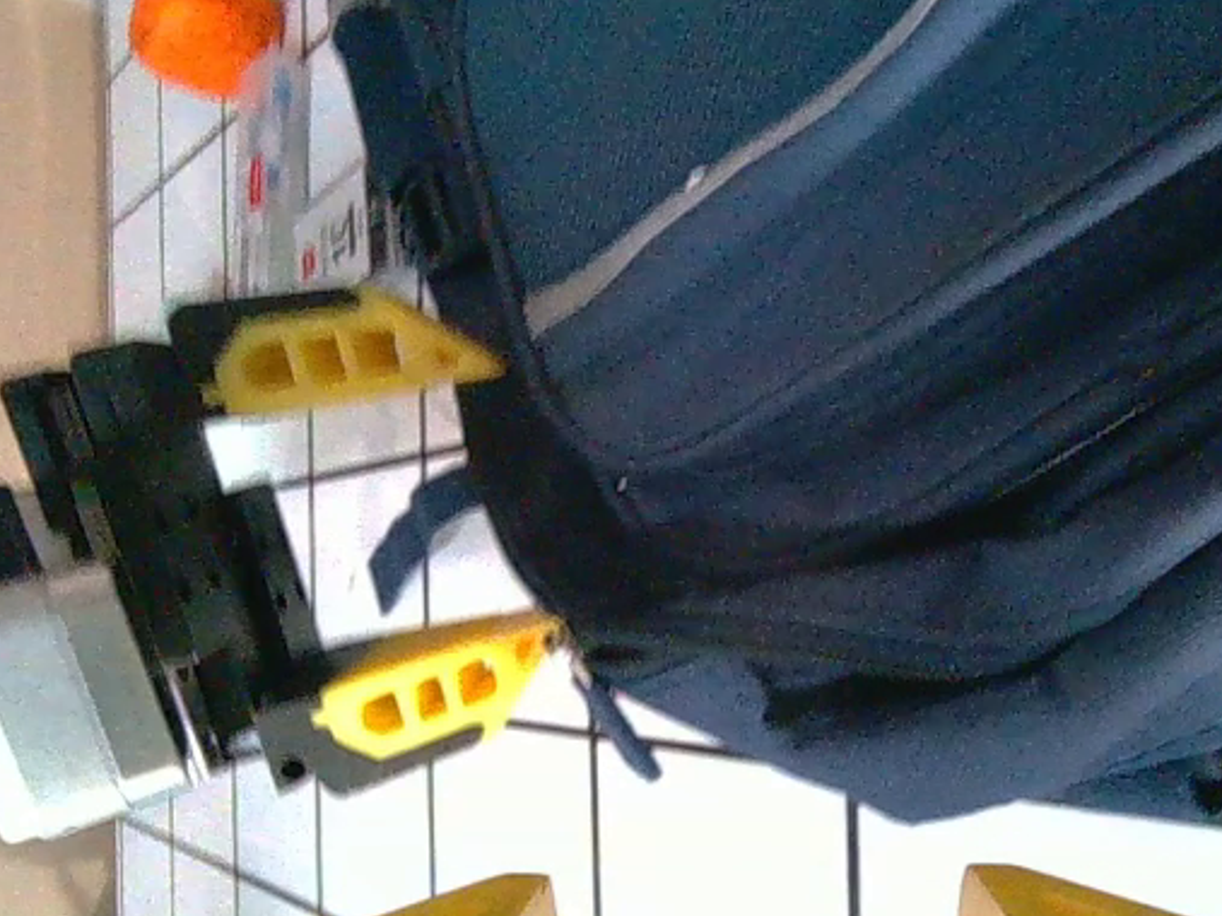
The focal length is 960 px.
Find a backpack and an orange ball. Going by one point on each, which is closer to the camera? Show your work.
Backpack: pixel (991, 418), depth ≈ 15.7 cm
Orange ball: pixel (198, 27), depth ≈ 43.2 cm
Compare the depths: 15.7 < 43.2
Closer: backpack
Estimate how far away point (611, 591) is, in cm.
20.5
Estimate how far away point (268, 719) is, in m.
0.217
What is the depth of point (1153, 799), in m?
0.180
